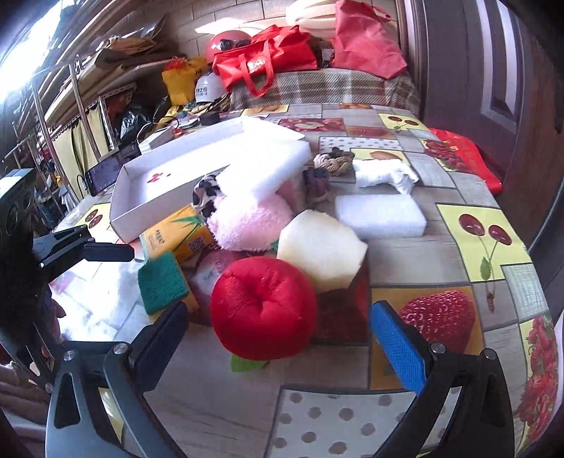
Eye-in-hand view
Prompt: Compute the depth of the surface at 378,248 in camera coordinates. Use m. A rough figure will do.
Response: Roughly 0.19 meters.

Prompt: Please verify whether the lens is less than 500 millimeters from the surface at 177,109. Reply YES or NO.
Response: NO

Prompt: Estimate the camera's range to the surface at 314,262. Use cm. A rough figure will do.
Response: About 16 centimeters from the camera.

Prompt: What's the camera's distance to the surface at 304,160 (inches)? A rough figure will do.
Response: Somewhere near 8 inches.

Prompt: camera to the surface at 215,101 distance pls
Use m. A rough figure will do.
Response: I'd estimate 0.84 meters.

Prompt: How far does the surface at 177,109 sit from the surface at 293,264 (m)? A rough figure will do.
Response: roughly 1.13 meters

